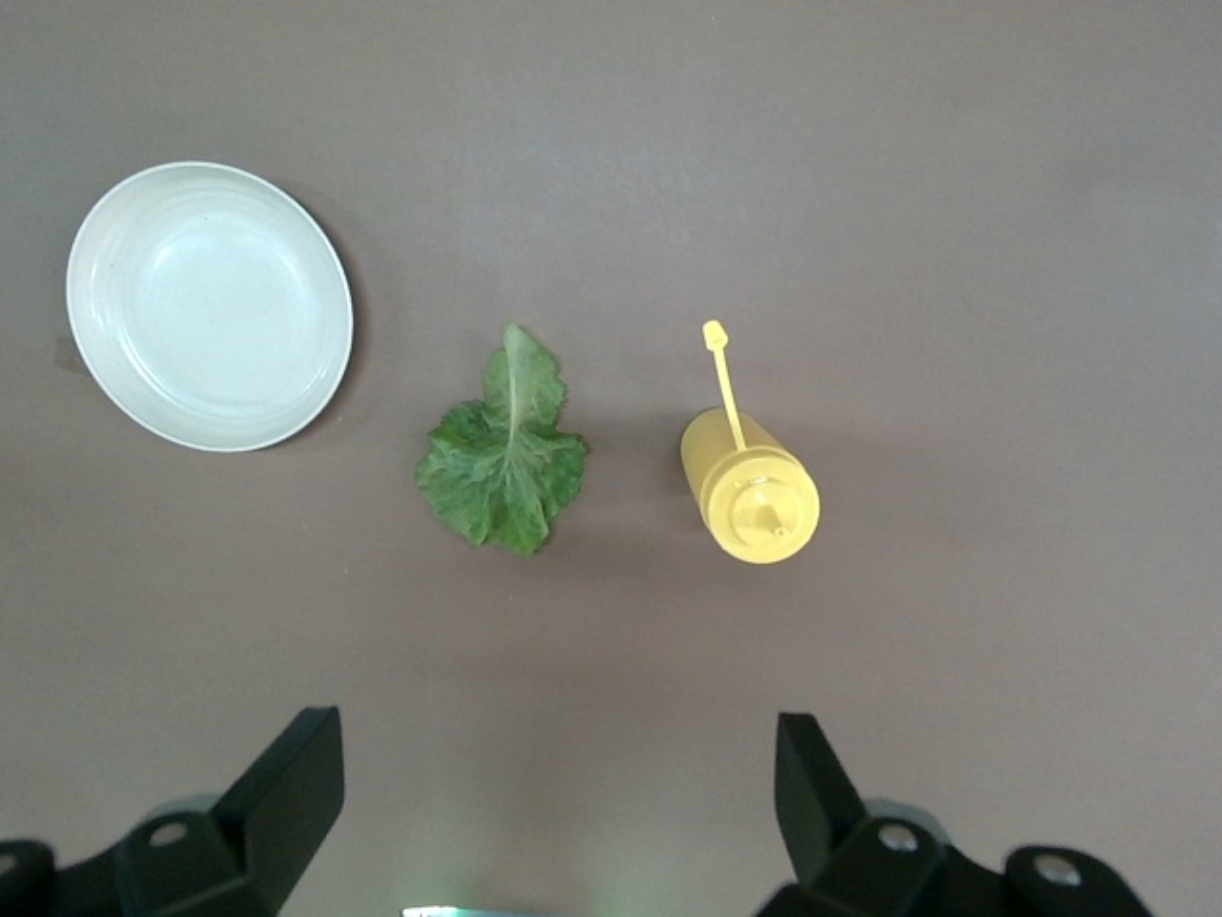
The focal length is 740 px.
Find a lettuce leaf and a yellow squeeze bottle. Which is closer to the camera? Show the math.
Lettuce leaf: at (501, 449), depth ≈ 54.4 cm
Yellow squeeze bottle: at (749, 497), depth ≈ 39.5 cm
Compare the depths: 39.5 < 54.4
Closer to the camera: yellow squeeze bottle
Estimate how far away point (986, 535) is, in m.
0.578
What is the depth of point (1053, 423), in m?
0.558
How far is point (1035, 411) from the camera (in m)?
0.556
